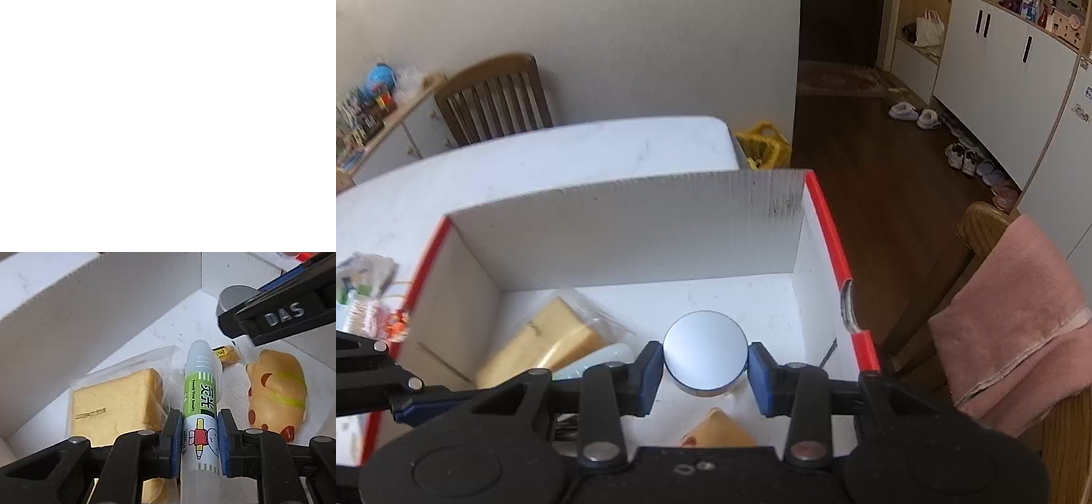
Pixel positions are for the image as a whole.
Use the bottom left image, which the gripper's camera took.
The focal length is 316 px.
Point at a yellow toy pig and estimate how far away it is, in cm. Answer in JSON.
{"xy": [280, 394], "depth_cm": 22.8}
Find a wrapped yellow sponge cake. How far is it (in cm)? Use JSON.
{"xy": [119, 403], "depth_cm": 21.5}
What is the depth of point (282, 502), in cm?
6.2
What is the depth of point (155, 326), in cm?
33.1
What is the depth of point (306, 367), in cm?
29.7
